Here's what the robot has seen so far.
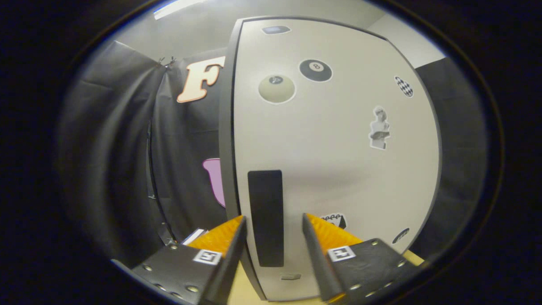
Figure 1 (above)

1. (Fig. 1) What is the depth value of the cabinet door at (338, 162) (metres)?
0.137 m
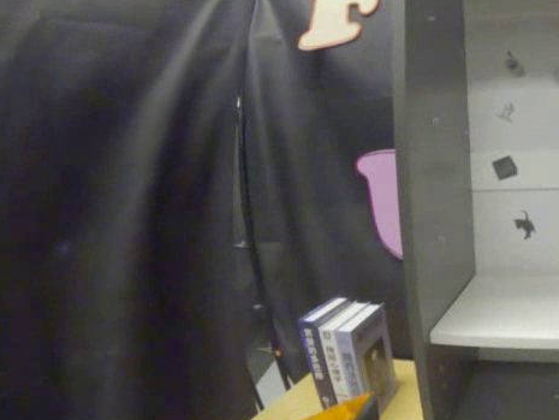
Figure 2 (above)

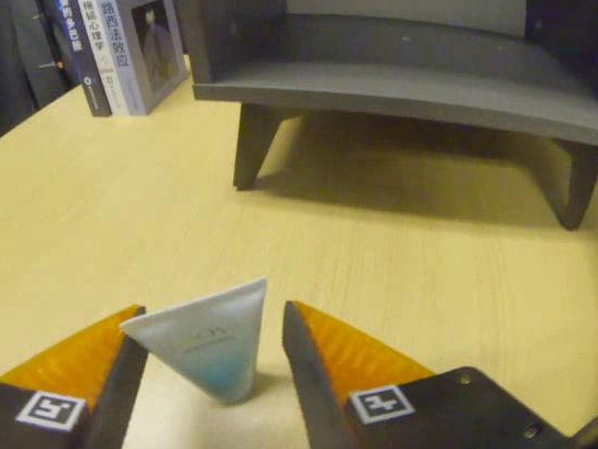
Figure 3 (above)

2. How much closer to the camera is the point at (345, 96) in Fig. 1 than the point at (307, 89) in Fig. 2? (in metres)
0.794 m
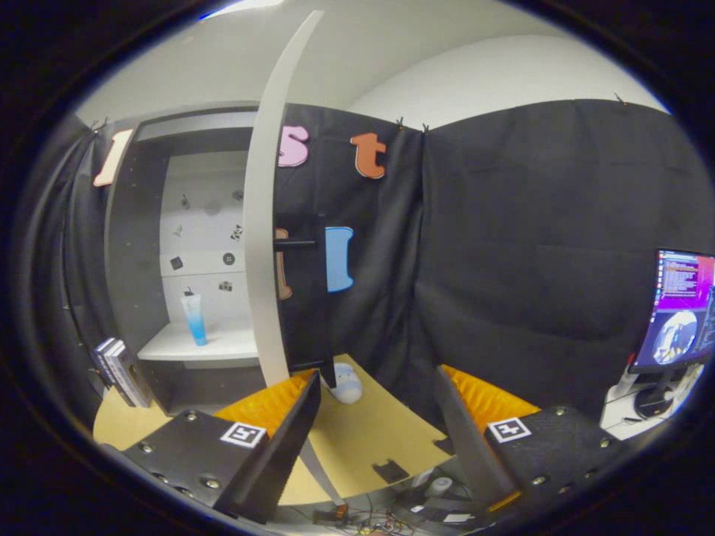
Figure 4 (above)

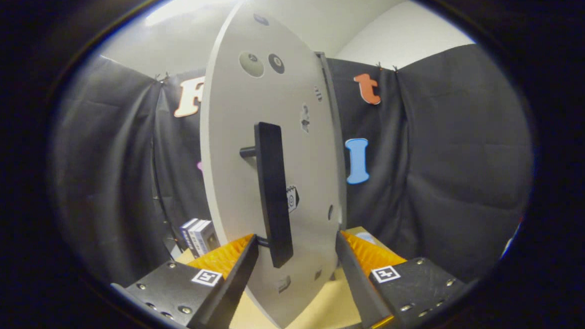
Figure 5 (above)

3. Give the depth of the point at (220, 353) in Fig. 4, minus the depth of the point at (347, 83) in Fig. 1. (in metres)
0.301 m
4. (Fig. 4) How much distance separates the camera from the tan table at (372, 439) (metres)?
0.407 m
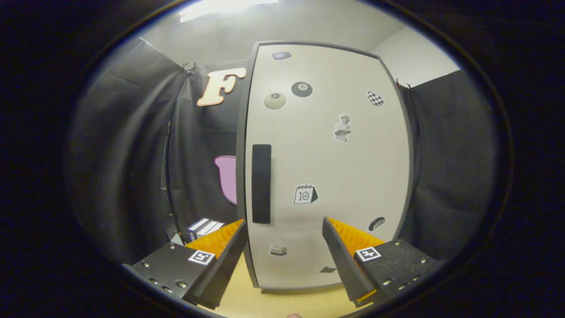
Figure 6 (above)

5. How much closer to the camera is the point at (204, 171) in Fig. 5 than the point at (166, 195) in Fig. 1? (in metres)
0.542 m
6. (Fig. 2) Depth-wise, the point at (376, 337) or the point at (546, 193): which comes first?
the point at (546, 193)
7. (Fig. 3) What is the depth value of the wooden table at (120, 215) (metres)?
0.313 m
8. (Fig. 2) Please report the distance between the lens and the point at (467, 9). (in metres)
0.600 m
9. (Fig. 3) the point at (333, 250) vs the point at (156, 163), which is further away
the point at (156, 163)
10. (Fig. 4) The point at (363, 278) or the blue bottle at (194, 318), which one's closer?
the blue bottle at (194, 318)
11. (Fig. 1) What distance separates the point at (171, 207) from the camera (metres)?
0.669 m
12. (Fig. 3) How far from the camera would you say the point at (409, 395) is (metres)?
0.087 m
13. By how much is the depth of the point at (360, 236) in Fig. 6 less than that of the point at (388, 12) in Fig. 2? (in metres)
0.701 m
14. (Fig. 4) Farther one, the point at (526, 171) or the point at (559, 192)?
the point at (526, 171)
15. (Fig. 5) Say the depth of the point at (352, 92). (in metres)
0.901 m
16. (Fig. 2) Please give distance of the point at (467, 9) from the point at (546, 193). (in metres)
0.433 m
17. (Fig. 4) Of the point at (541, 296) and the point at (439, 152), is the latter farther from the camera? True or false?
true
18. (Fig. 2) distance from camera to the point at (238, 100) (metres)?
1.055 m
